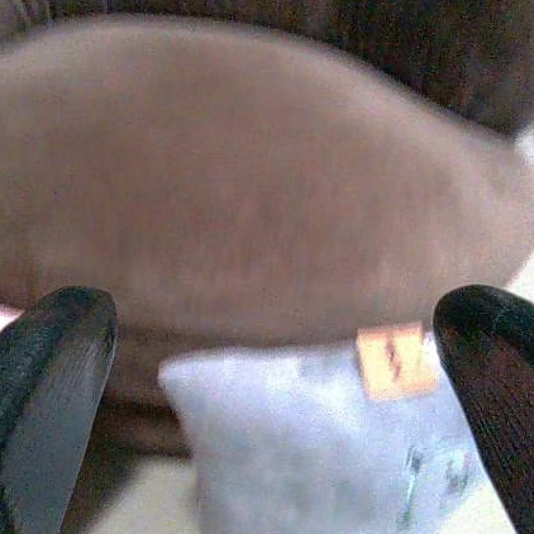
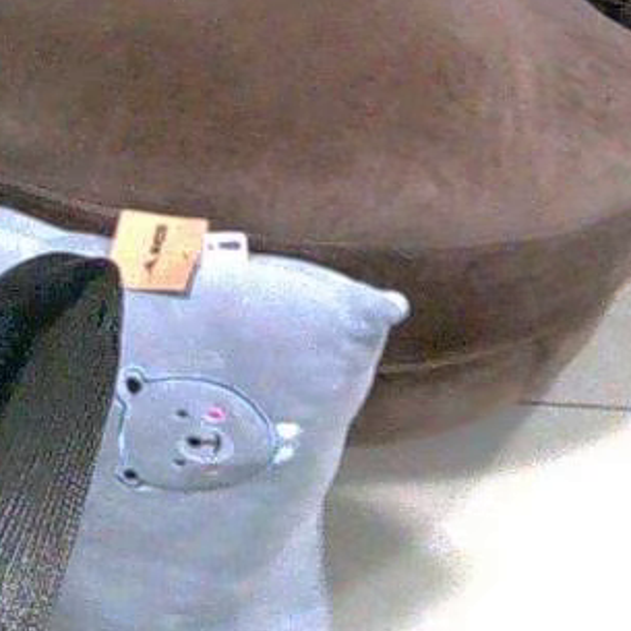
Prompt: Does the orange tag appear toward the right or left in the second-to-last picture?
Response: right

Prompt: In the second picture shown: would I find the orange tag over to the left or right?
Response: left

